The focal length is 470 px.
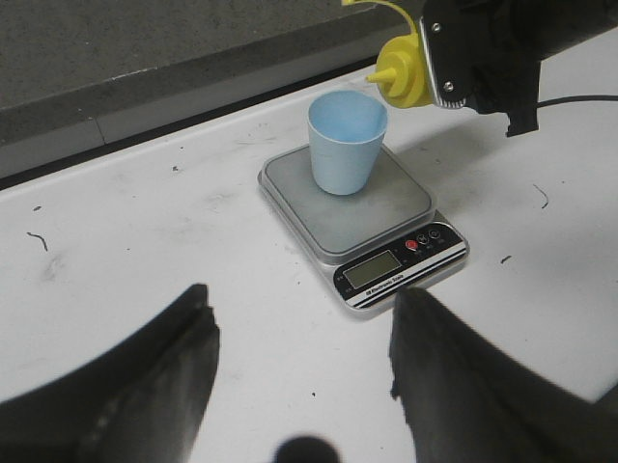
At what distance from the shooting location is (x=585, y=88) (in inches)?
26.82

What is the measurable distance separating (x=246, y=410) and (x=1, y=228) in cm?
31.6

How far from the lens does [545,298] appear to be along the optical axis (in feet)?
1.488

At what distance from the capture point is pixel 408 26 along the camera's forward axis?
2.249ft

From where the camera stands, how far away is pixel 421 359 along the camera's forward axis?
101 millimetres

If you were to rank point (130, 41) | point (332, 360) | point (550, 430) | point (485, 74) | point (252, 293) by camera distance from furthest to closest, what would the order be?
point (130, 41), point (252, 293), point (332, 360), point (485, 74), point (550, 430)

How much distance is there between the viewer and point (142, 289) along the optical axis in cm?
44.5

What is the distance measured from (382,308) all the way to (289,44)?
0.343m

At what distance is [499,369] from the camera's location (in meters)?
0.079

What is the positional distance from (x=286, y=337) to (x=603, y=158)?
450 mm

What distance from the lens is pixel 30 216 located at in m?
0.496

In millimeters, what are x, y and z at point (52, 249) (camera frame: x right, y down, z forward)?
(-253, 39, 470)

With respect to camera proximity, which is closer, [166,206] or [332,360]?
[332,360]

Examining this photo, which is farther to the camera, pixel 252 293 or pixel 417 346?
pixel 252 293

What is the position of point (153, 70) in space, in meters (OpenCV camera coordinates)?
(-0.168, -0.150, 0.511)

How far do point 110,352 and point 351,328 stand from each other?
36.1 cm

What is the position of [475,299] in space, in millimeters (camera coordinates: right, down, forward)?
(157, 85, 450)

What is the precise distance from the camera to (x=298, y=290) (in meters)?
0.450

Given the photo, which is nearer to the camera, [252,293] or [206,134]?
[252,293]

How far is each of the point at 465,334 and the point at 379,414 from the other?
321 mm

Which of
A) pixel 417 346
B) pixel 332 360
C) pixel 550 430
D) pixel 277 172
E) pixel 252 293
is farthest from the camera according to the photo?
pixel 277 172

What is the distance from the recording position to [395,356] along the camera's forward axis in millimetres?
119

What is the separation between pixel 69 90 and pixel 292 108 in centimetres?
26.4
